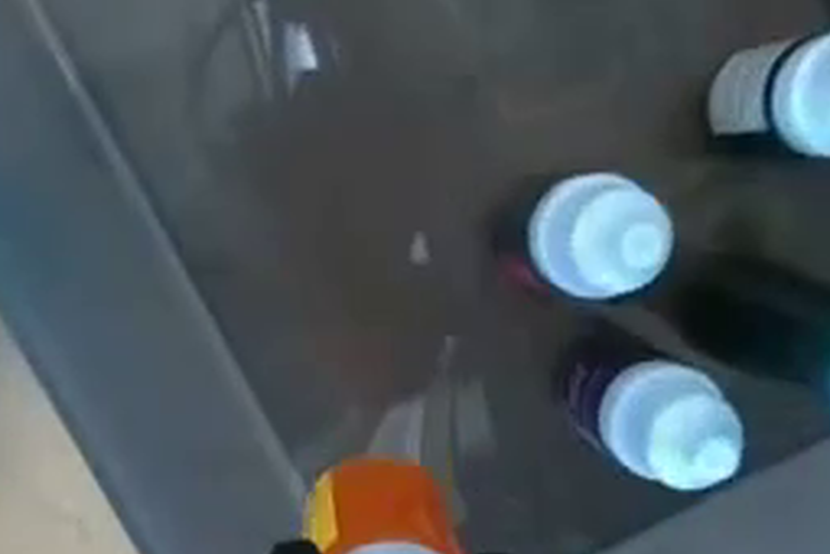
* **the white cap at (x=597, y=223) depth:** 6.0 inches.
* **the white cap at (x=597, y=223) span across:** 0.8 inches.
